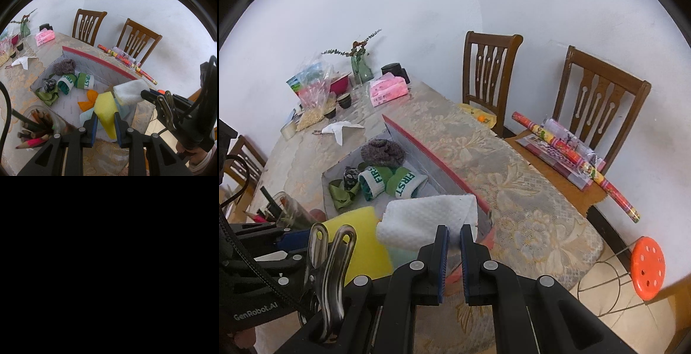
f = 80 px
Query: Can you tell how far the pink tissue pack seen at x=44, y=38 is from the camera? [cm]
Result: 32.8 cm
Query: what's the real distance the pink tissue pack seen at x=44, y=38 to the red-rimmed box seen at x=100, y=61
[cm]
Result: 45.6 cm
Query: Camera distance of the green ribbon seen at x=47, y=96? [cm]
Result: 19.2 cm
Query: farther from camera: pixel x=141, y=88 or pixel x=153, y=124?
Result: pixel x=153, y=124
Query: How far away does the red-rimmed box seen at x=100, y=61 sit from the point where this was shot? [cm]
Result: 20.9 cm
